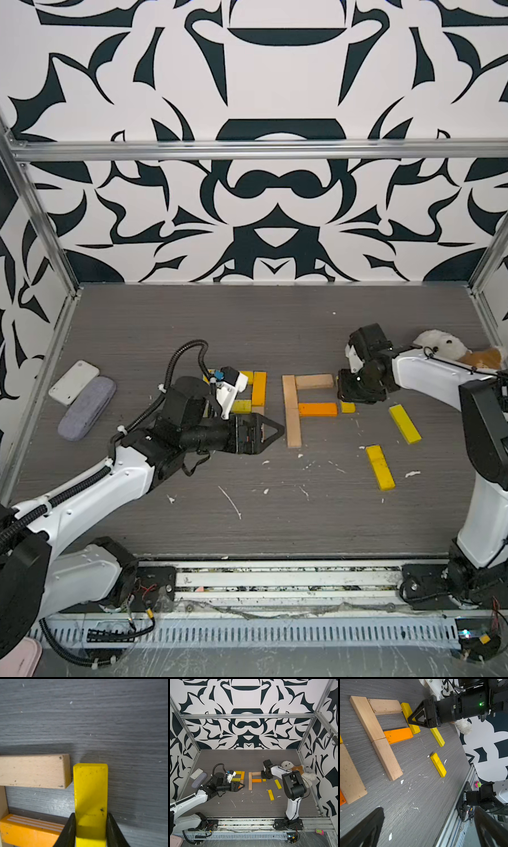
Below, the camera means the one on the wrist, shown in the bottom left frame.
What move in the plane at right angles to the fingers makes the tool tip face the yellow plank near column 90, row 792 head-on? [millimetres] left by 2 millimeters, up by 33 millimeters
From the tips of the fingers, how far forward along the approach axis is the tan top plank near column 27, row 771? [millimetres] ~16 millimeters
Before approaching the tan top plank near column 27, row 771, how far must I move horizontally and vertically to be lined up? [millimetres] left by 65 millimeters, up by 40 millimeters
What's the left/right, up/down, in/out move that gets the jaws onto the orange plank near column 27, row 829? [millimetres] left by 75 millimeters, down by 23 millimeters, forward by 1 millimeter
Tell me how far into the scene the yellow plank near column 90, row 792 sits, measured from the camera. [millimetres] ~79 millimeters
